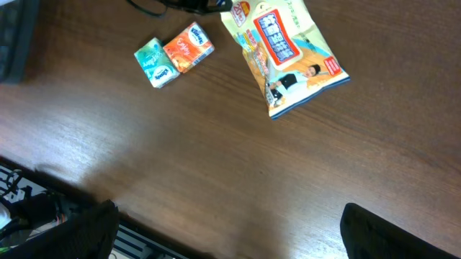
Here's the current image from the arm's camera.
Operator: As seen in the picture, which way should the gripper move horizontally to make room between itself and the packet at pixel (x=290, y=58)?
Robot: left
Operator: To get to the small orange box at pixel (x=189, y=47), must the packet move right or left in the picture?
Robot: left
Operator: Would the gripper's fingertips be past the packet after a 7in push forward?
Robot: no
